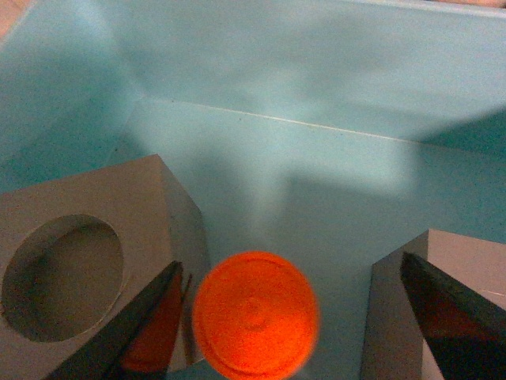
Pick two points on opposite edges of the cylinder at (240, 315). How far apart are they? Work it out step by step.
Physical size ≈ 4.5 cm
Opposite edges: (192, 315), (319, 315)
Size in the image = 319 - 192 = 127 px
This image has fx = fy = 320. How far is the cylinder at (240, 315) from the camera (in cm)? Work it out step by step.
Depth = focal length * physical size / size in the image = 320 * 4.5 / 127 = 11.3 cm
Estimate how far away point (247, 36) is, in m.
0.190
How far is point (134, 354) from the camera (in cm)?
6.9
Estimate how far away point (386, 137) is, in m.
0.237
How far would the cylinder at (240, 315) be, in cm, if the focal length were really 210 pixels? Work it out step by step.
Depth = focal length * physical size / size in the image = 210 * 4.5 / 127 = 7.4 cm
